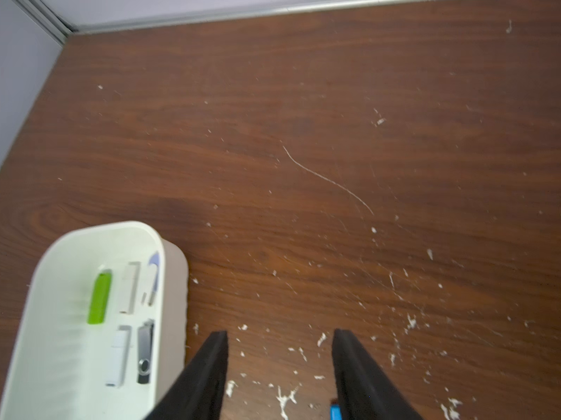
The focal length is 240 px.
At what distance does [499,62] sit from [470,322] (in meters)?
0.312

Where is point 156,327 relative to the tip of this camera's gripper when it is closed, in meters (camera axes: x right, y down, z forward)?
(-0.115, 0.050, 0.118)

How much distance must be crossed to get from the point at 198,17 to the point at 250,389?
577 millimetres

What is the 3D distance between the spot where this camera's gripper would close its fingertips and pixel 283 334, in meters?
0.178

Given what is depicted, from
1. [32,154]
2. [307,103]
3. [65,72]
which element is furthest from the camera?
[65,72]

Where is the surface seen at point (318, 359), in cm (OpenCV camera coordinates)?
(3.8, 14.3, 24.3)

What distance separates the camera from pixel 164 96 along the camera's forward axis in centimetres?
42.6

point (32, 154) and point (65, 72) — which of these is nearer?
point (32, 154)

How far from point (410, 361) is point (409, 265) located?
0.281ft

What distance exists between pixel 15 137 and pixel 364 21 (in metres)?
0.722

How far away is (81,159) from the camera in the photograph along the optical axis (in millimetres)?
413

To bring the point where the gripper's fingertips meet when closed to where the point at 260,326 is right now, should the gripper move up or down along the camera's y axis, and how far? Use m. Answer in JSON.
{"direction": "down", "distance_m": 0.070}

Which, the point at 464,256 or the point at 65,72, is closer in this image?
the point at 464,256

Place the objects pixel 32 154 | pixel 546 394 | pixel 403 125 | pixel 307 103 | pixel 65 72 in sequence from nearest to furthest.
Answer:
1. pixel 546 394
2. pixel 403 125
3. pixel 307 103
4. pixel 32 154
5. pixel 65 72

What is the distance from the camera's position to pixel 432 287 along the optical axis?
0.817 ft

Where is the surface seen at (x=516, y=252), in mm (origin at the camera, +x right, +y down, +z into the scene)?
(234, 40, 248)

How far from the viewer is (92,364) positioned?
0.280 metres

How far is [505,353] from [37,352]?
0.467 m

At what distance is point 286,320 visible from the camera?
0.855 ft

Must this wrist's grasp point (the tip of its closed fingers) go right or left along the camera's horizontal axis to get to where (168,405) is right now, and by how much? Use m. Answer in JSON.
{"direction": "left", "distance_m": 0.027}

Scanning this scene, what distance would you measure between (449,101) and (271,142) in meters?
0.235

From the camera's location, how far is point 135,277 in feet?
0.993

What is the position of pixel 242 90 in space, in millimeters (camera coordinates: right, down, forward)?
(-64, -187, 392)

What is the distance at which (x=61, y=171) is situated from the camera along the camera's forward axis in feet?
1.353

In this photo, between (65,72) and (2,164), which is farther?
(65,72)

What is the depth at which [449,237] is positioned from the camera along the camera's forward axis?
0.263m

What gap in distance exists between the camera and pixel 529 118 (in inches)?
11.51
